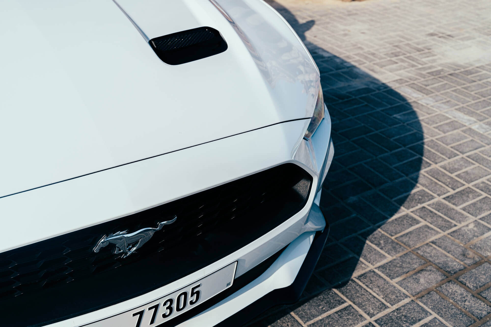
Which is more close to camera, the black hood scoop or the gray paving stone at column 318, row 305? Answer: the black hood scoop
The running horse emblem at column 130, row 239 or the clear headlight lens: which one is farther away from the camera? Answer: the clear headlight lens
